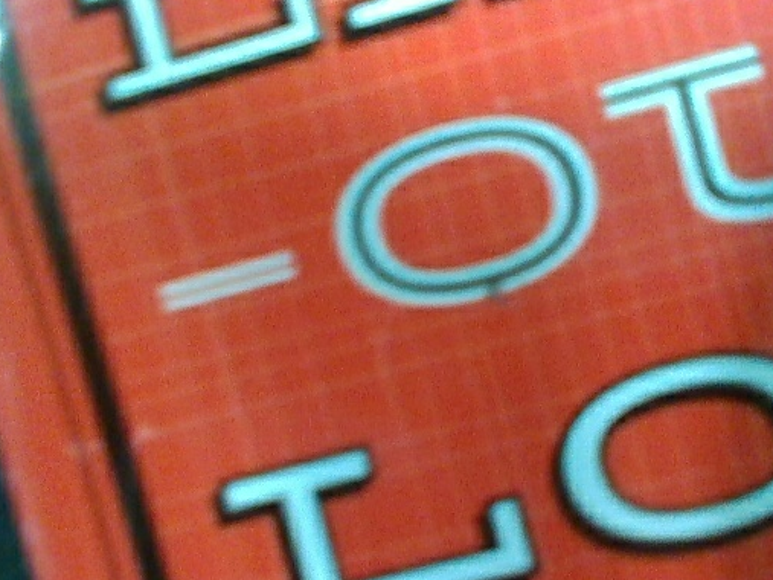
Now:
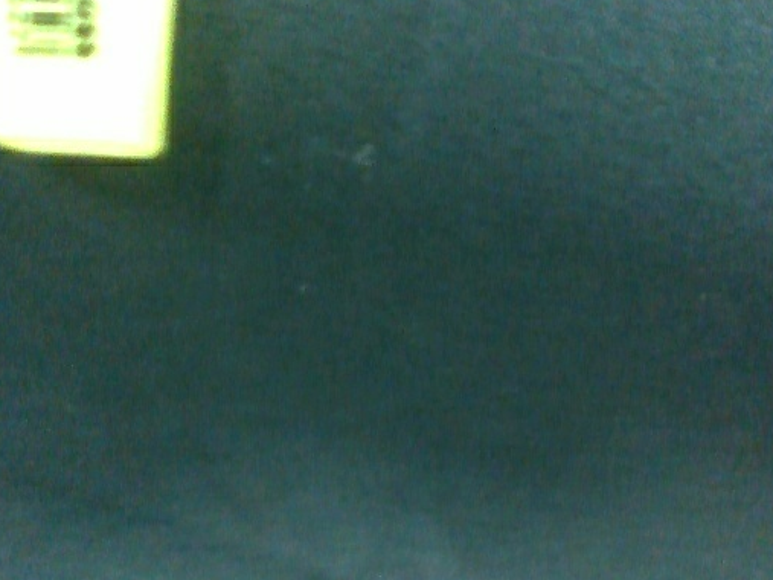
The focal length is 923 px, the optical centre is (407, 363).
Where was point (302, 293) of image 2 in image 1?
out of view
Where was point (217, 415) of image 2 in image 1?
out of view
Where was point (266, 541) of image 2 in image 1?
out of view
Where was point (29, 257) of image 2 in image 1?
out of view
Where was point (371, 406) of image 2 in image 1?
out of view
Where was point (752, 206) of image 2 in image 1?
out of view
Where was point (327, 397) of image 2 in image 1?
out of view
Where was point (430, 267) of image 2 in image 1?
out of view
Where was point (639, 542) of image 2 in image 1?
out of view
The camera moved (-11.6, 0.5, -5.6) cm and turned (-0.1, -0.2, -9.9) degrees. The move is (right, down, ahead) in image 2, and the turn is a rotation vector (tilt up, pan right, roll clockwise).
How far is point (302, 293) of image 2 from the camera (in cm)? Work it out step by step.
Match in image 1: out of view, so can't triangulate
Depth ≈ 12.7 cm
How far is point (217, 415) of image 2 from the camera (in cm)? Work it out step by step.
Match in image 1: out of view, so can't triangulate
Depth ≈ 12.8 cm
